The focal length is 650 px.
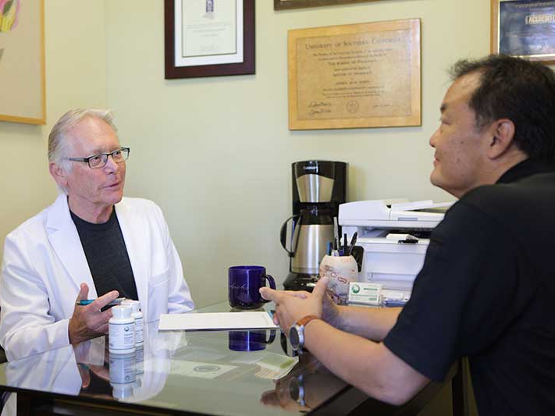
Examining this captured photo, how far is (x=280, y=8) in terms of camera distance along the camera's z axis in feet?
9.34

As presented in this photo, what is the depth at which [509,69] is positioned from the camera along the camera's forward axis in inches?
47.1

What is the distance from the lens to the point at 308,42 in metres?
2.81

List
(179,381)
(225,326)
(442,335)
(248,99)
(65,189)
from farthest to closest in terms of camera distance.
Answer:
1. (248,99)
2. (65,189)
3. (225,326)
4. (179,381)
5. (442,335)

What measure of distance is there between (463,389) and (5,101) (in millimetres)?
2000

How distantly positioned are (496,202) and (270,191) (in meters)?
1.91

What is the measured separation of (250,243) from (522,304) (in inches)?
78.6

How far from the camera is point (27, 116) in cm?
262

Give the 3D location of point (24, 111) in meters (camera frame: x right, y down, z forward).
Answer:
(-1.03, -0.39, 2.60)

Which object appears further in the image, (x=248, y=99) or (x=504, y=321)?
(x=248, y=99)

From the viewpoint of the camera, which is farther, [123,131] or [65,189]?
[123,131]

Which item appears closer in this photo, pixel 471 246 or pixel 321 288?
pixel 471 246

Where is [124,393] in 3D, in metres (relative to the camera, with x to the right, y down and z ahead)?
(-0.26, 0.32, 1.10)

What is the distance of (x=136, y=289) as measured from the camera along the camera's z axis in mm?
2099

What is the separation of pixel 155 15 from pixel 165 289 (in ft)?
4.94

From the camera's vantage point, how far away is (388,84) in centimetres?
272

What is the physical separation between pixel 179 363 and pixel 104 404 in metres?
0.25

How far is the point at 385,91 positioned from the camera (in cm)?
272

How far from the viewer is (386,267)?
2.21 meters

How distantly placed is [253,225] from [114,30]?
1.19m

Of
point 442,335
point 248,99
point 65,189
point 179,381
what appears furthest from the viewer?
point 248,99

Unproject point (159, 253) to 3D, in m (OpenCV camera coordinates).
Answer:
(-0.41, 0.16, 2.22)

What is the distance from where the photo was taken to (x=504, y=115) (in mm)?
1170
